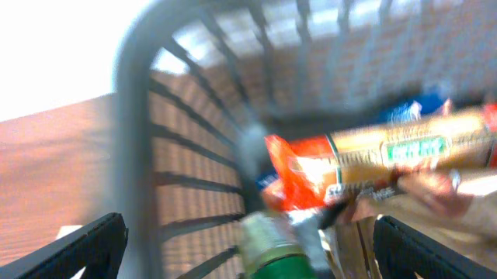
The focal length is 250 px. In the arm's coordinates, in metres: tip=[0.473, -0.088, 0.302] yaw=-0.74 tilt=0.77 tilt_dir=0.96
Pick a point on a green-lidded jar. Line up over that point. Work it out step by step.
Green-lidded jar: pixel (272, 251)
Spot straight below the gripper: (269, 222)
Error right in the picture ≈ 0.004 m
Error up in the picture ≈ -0.026 m
Picture right, in the arm's axes = (cos(yaw), sin(yaw)) = (cos(-0.74), sin(-0.74)) = (0.738, -0.674)
Picture up, in the arm's axes = (-sin(yaw), cos(yaw)) = (0.674, 0.738)
Move = error right × picture right + error up × picture up = 0.004 × (0.738, -0.674) + (-0.026) × (0.674, 0.738) = (-0.015, -0.022) m
Goal = tip + move = (0.473, -0.088) + (-0.015, -0.022) = (0.458, -0.110) m
Length of the move = √((-0.015)² + (-0.022)²) = 0.027 m
Lined up to begin with (within 0.02 m)? 0.027 ≥ 0.02, so no
